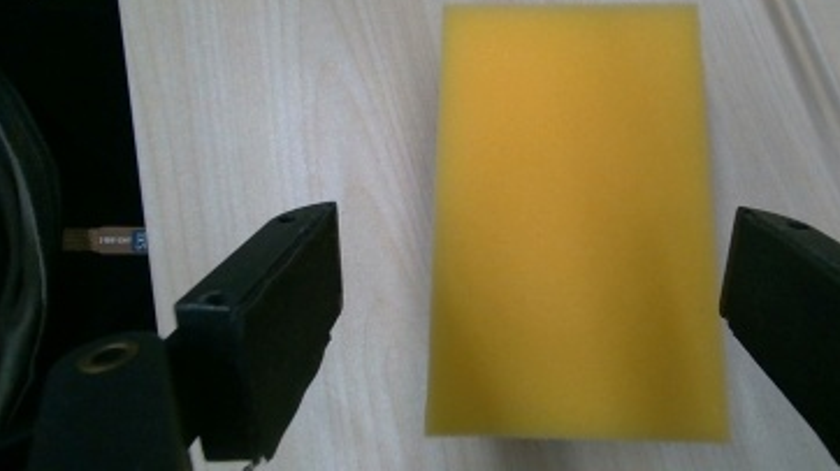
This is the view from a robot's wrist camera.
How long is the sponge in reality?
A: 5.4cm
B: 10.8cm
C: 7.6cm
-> B
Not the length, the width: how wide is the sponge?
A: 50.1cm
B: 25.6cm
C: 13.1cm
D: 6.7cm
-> D
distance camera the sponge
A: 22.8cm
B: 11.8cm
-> B
